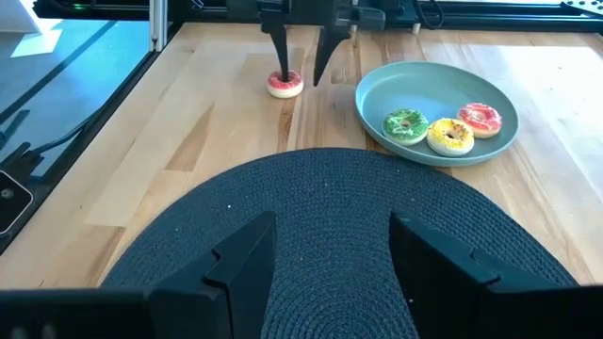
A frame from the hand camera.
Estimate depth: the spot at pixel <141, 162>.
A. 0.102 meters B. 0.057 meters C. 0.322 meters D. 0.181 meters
C.
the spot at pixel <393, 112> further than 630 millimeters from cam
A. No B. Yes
A.
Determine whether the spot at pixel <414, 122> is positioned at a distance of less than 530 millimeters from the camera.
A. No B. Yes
B.
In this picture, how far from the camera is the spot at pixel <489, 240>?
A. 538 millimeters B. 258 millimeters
B.
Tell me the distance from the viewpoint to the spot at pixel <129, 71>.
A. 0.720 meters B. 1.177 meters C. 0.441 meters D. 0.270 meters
C.
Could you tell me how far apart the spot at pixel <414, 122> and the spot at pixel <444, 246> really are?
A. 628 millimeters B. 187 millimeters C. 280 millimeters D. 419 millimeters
C.
